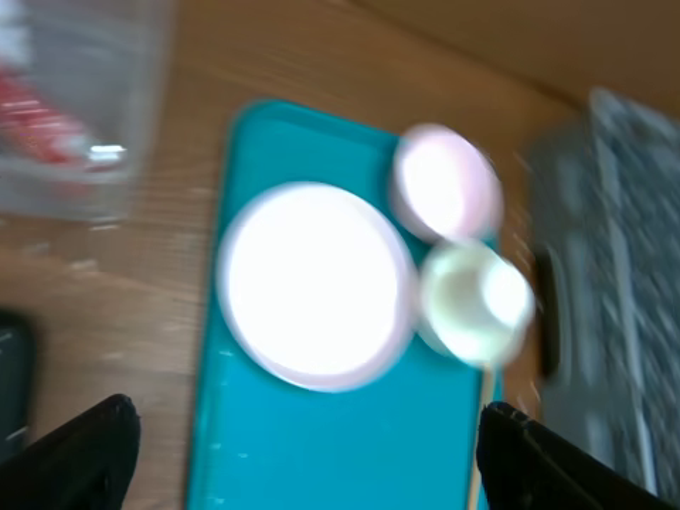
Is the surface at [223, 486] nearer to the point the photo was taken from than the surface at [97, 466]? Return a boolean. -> false
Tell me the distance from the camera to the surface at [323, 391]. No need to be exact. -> 41 centimeters
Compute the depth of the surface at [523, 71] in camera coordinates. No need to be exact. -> 63 centimeters
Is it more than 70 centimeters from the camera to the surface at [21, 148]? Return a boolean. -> false
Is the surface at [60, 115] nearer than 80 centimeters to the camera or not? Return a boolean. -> true
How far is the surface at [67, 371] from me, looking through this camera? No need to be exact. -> 32 centimeters
